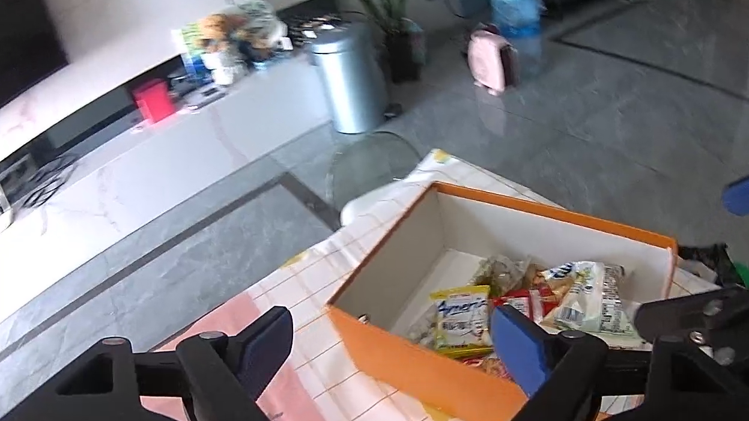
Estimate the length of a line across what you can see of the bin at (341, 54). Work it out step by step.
Physical size ~ 22.8 cm
Edges: (324, 87), (380, 69)
Apparent size = sqrt((380 - 324)**2 + (87 - 69)**2) = 59 px
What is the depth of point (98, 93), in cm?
146.2
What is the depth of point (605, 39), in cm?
211.4
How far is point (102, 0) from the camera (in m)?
1.308
